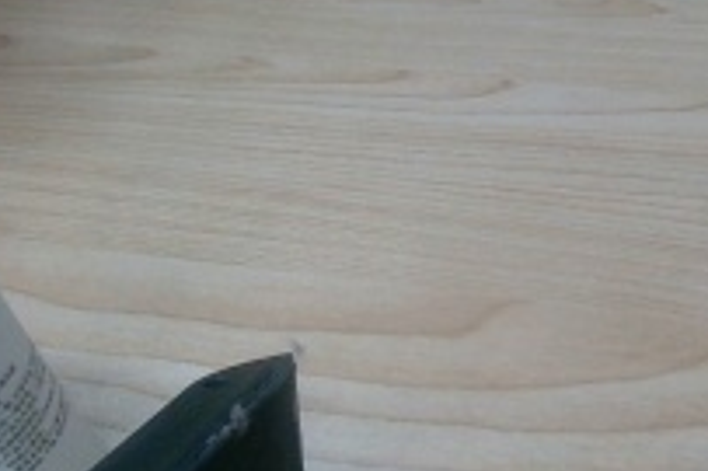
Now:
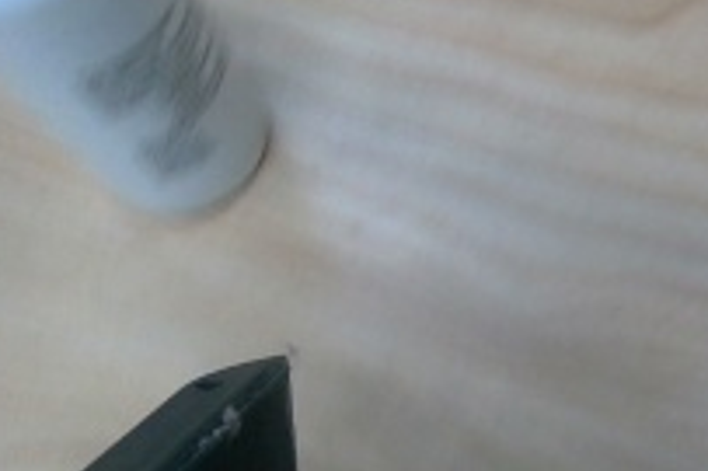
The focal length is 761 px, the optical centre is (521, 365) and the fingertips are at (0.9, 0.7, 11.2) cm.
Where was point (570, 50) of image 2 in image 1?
[398, 364]
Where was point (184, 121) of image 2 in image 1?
out of view
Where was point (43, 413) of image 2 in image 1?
out of view
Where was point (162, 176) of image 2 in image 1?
out of view
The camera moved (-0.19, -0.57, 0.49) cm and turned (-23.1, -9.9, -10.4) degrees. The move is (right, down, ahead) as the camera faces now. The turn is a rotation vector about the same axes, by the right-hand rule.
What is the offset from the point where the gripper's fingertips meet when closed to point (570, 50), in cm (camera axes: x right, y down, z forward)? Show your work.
In image 1: (398, 364)
Lens distortion: small
With the camera's turn undone = (398, 364) rotated by (23.1, 9.9, 10.4) degrees = (559, 30)
Parallax in y = 30 - 50 = -20 px
Pixels from centre = 30 - 365 = -335 px
Depth = (focal length × move down - pixels from centre × move ahead) / parallax = (761 × (-0.57) - (-335) × 0.49) / (-20) = (-433.77 - (-164.15)) / (-20) = -269.62 / (-20) = 13.5 cm
Right of the camera = (x - centre x) × depth / focal length = (570 - 521) × 13.5 / 761 = 0.9 cm
Down from the camera = (y - centre y) × depth / focal length = (50 - 365) × 13.5 / 761 = -5.6 cm
Offset = (right, down, depth) - fingertips = (0.9, -5.6, 13.5) - (0.9, 0.7, 11.2) = (0.0, -6.3, 2.3) cm
Between the fingers? no
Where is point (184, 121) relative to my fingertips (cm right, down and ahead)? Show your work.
In image 1: out of view, so can't triangulate
Depth ≈ 11.4 cm
Right of the camera = (x - centre x) × depth / focal length = (184 - 521) × 11.4 / 761 = -5.0 cm
Down from the camera = (y - centre y) × depth / focal length = (121 - 365) × 11.4 / 761 = -3.7 cm
Offset = (right, down, depth) - fingertips = (-5.0, -3.7, 11.4) - (0.9, 0.7, 11.2) = (-5.9, -4.4, 0.2) cm
Between the fingers? no
